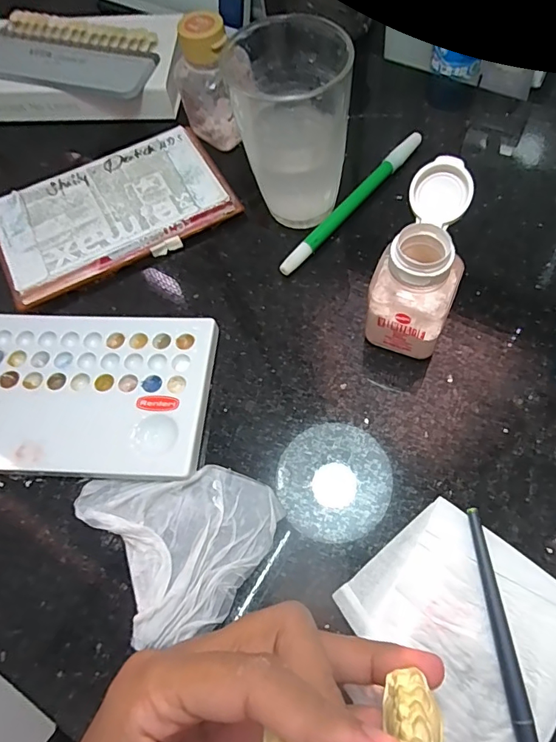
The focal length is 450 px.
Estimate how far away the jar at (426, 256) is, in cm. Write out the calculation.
Edges: (460, 158), (390, 351)
True size across the line of sight ≈ 10.7 cm
Apparent size = √((460 - 390)² + (351 - 158)²) = 205 px
Depth = focal length · true size / apparent size = 450 · 10.7 / 205 = 23.5 cm
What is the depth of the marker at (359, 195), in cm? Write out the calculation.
Edges: (421, 134), (281, 274)
True size across the line of sight ≈ 13.1 cm
Apparent size = √((421 - 281)² + (274 - 134)²) = 198 px
Depth = focal length · true size / apparent size = 450 · 13.1 / 198 = 29.8 cm
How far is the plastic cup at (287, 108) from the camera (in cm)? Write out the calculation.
Edges: (298, 12), (280, 224)
True size across the line of sight ≈ 12.7 cm
Apparent size = √((298 - 280)² + (224 - 12)²) = 213 px
Depth = focal length · true size / apparent size = 450 · 12.7 / 213 = 26.8 cm
